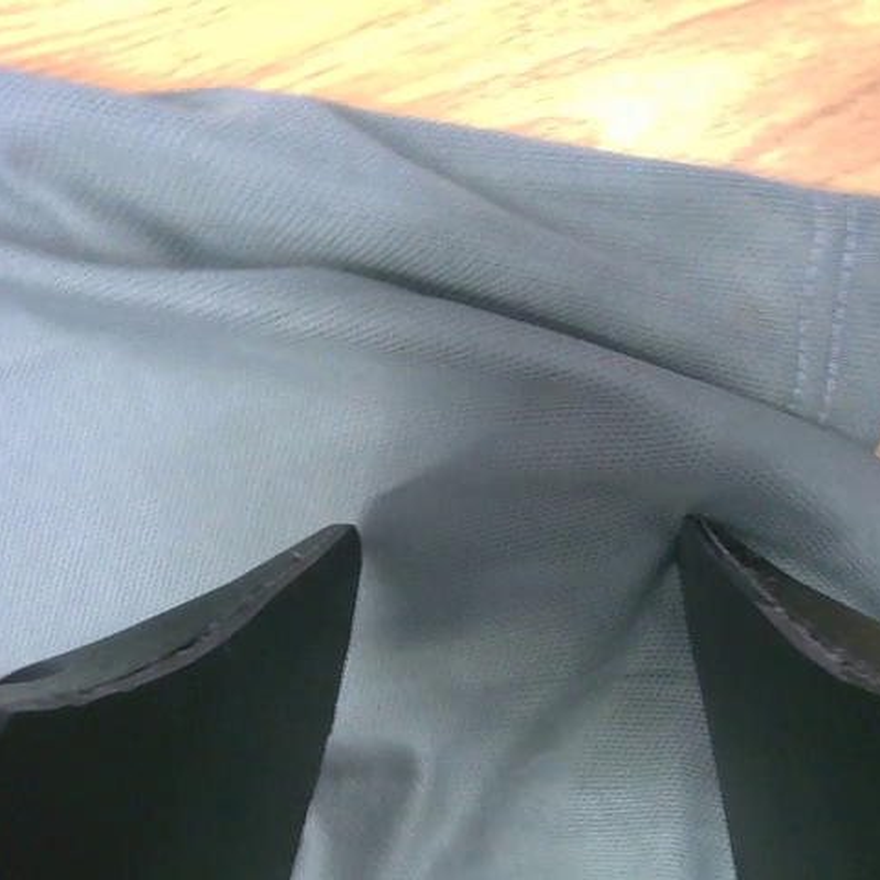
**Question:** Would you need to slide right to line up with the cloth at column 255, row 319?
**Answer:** No.

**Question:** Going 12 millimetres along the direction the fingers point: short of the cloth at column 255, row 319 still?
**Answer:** Yes.

